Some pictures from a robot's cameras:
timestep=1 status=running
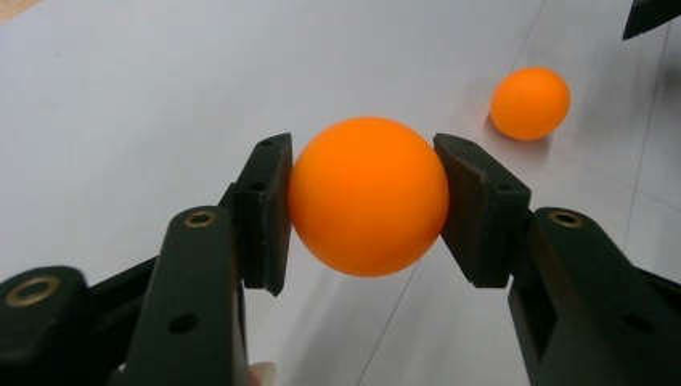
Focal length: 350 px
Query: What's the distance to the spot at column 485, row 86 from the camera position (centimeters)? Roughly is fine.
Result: roughly 23 centimeters
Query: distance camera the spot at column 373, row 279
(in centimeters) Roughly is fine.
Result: roughly 16 centimeters
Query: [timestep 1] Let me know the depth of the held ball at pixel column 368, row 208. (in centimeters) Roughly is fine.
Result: roughly 8 centimeters
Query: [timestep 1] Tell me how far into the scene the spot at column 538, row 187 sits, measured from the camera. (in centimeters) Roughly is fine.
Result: roughly 20 centimeters
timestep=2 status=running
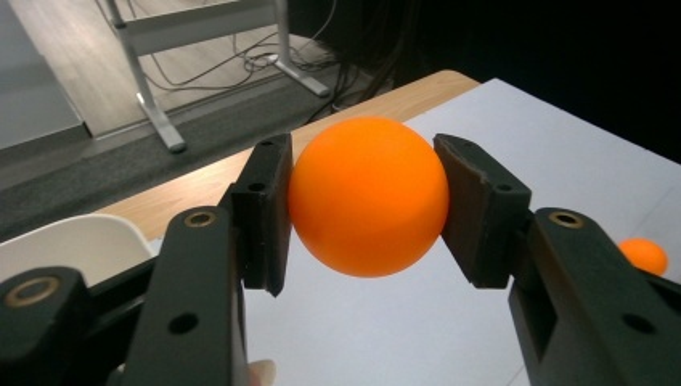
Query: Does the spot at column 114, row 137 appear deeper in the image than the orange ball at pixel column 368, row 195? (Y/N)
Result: Y
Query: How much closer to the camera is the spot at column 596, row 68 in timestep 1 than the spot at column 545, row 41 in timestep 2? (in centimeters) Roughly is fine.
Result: 94 centimeters
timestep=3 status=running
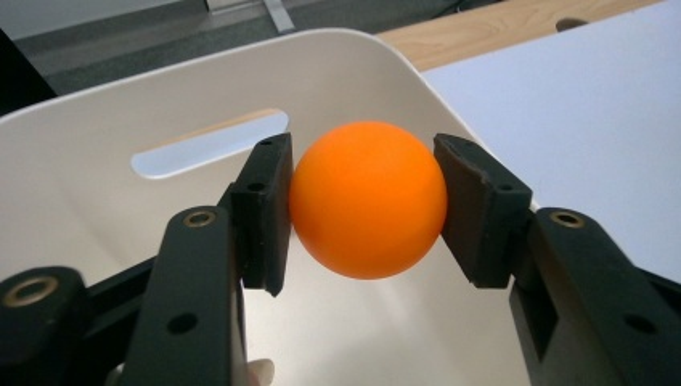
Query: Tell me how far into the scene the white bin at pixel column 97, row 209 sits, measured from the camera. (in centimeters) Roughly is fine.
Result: roughly 18 centimeters
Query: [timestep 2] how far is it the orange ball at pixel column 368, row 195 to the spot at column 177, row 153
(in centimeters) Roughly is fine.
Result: roughly 162 centimeters
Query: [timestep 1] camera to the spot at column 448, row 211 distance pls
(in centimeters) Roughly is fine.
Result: roughly 9 centimeters
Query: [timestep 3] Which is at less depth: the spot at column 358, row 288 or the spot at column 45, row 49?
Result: the spot at column 358, row 288
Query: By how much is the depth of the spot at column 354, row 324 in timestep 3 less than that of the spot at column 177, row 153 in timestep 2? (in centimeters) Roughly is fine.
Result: 130 centimeters
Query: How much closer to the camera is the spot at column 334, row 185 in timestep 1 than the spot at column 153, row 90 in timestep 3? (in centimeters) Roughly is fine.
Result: 7 centimeters
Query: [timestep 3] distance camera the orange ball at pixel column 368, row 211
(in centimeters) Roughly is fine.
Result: roughly 8 centimeters
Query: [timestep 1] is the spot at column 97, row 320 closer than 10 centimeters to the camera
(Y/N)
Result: Y
